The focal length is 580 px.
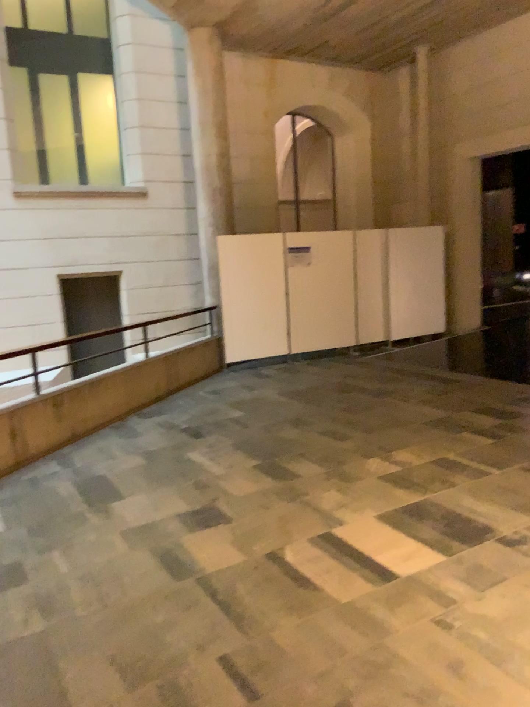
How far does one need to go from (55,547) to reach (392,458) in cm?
243

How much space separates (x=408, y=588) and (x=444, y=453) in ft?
6.12

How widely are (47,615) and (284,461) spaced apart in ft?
7.20

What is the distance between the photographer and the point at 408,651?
231 cm

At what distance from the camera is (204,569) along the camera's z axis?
3.01 meters

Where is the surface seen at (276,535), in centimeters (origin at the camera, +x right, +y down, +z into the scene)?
(6, 105, 333)

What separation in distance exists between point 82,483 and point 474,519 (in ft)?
8.93

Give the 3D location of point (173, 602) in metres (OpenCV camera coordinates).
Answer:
(-0.43, 1.17, 2.73)

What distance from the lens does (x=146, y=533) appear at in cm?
345

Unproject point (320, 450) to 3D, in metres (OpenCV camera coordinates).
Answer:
(0.44, 0.80, 4.72)

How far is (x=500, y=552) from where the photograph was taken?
302 cm

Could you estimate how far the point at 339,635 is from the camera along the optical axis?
2.43m

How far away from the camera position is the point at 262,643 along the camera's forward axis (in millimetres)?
2404

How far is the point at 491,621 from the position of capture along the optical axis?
2465 millimetres

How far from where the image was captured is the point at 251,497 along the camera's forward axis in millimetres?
3893

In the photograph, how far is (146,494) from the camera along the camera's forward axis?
4.03 metres
